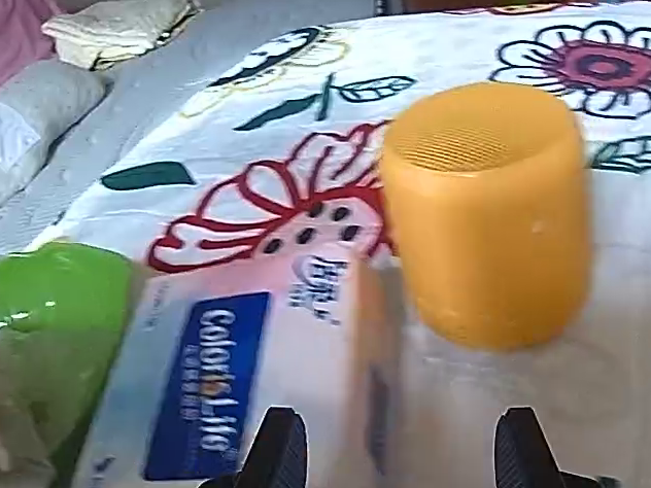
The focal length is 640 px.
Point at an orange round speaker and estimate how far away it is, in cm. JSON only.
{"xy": [483, 164], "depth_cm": 18.6}
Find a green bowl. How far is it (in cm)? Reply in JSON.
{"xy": [71, 289], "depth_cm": 27.0}
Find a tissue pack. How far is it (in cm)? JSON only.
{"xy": [220, 345], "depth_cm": 19.2}
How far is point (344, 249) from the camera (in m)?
0.22
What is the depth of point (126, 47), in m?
1.94
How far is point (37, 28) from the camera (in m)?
1.91
